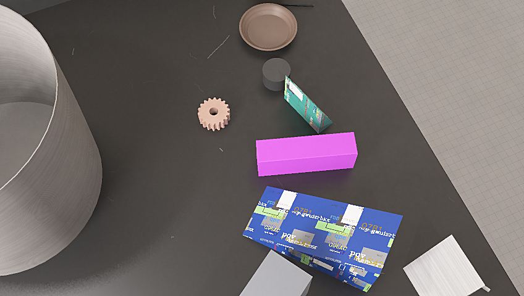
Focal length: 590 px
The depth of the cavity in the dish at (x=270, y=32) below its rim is 10 mm.
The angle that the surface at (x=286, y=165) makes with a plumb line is 0°.
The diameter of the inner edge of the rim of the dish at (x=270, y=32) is 73 mm.
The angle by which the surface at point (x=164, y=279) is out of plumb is 90°.
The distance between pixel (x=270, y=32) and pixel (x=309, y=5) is 71 mm.
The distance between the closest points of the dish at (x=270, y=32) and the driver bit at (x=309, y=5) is 10 mm.
